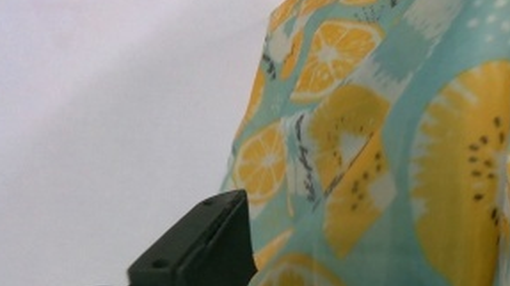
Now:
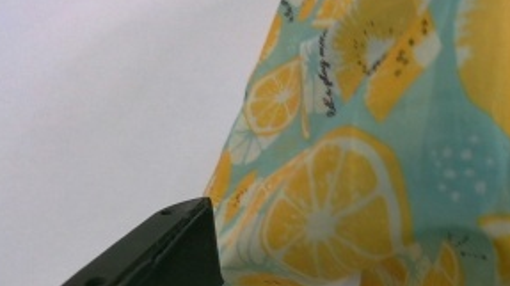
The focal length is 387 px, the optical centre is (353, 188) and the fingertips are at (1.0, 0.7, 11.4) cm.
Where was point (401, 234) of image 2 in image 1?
out of view
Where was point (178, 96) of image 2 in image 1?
[164, 145]
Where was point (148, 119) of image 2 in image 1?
[134, 171]
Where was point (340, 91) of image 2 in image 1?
[319, 177]
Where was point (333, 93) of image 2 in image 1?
[312, 177]
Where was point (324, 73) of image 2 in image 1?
[303, 157]
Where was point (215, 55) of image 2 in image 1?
[201, 100]
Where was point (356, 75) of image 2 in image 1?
[332, 165]
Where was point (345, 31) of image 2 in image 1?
[318, 122]
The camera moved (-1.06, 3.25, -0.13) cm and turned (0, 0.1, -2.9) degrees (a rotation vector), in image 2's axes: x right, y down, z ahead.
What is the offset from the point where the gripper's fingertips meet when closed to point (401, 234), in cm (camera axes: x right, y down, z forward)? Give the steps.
Same point in image 1: out of view, so can't triangulate
Estimated depth ≈ 7.2 cm
Right of the camera = (x − centre x) × depth / focal length = (401 − 353) × 7.2 / 387 = 0.9 cm
Down from the camera = (y − centre y) × depth / focal length = (234 − 188) × 7.2 / 387 = 0.9 cm
From the fingertips = (right, down, depth) − fingertips = (0.9, 0.9, 7.2) − (1.0, 0.7, 11.4) = (-0.1, 0.2, -4.2) cm
Between the fingers? maybe
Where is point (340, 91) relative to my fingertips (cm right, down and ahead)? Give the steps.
Same point in image 1: (319, 177)
Lens distortion: small
With the camera's turn undone = (319, 177) rotated by (0, -0.1, 2.9) degrees = (319, 175)
Shift in y = 175 − 91 = 84 px
Pixels from centre = 175 − 188 = -13 px
Depth = (focal length × move down − pixels from centre × move ahead) / shift = (387 × 3.25 − (-13) × (-0.13)) / 84 = (1257.75 − 1.69) / 84 = 1256.06 / 84 = 15.0 cm
Right of the camera = (x − centre x) × depth / focal length = (340 − 353) × 15.0 / 387 = -0.5 cm
Down from the camera = (y − centre y) × depth / focal length = (91 − 188) × 15.0 / 387 = -3.8 cm
From the fingertips = (right, down, depth) − fingertips = (-0.5, -3.8, 15.0) − (1.0, 0.7, 11.4) = (-1.5, -4.5, 3.6) cm
Between the fingers? no
